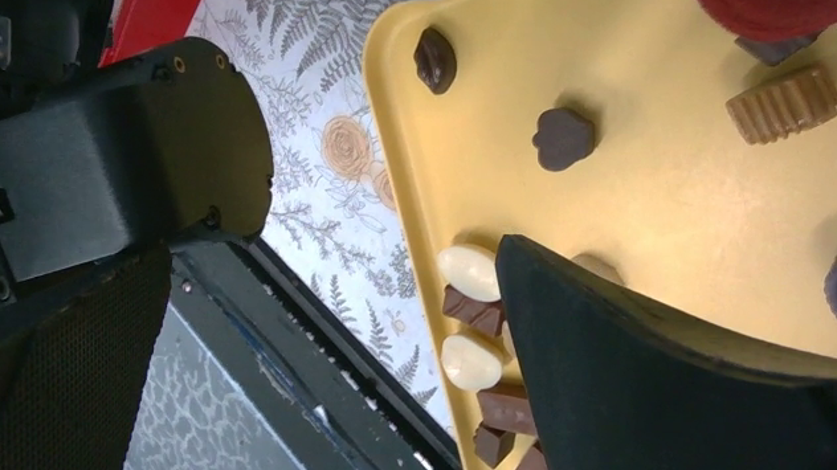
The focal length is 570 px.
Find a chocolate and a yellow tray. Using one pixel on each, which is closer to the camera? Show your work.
Chocolate: at (437, 65), depth: about 28.0 cm
Yellow tray: at (721, 220), depth: about 22.6 cm
Depths: 22.6 < 28.0
Closer: yellow tray
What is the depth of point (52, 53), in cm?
19.4
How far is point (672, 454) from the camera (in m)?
0.073
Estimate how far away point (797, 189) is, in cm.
20.7
